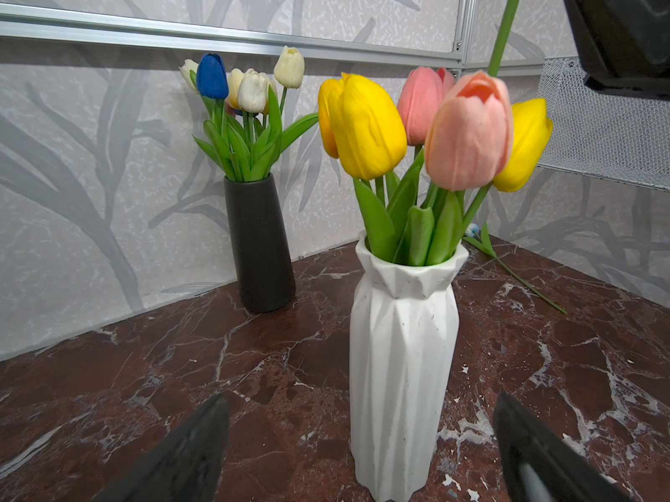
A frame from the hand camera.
Switching sharp focus from the black vase near [265, 276] to the flower near [469, 138], should the focus distance move farther or nearer?
nearer
Consider two claims. First: the black vase near [265, 276] is farther from the lens than the flower near [469, 138]. Second: the flower near [469, 138] is farther from the lens than the black vase near [265, 276]. Which one is correct, the second claim or the first claim?
the first claim
Suppose the flower near [469, 138] were carried across to the other side of the gripper. Would the gripper then be to the right of it, as the camera sees it?
yes
Treating the image as a 2D array with row 0 at the bottom, is the white vase near [405, 318] in a lower-numbered row than the flower near [469, 138]?
yes
Starting a slow upward pan at the bottom of the picture, which would a viewer see before the other: the flower near [469, 138] or the black vase near [265, 276]?
the black vase
If the flower near [469, 138] were knocked straight sideways toward the closer of the photo's left and right edges, which edge would it head for, right or left?
right
